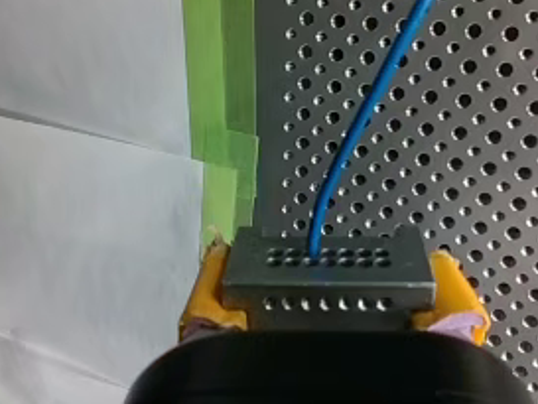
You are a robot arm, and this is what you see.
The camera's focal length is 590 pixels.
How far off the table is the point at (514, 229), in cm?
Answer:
About 0.0 cm.
